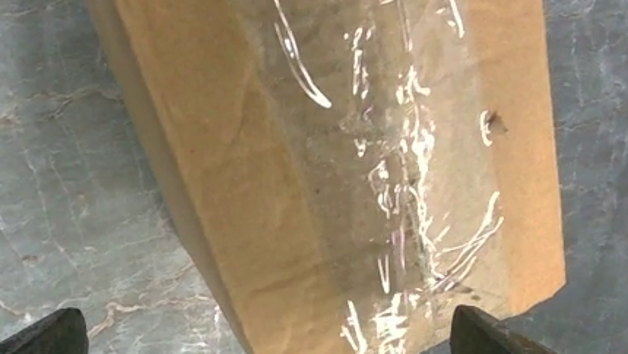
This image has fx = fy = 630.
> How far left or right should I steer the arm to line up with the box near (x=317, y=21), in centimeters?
Right 1.1 cm.
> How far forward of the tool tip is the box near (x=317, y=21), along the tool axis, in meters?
0.034 m.
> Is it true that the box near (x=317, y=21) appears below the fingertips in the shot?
No.
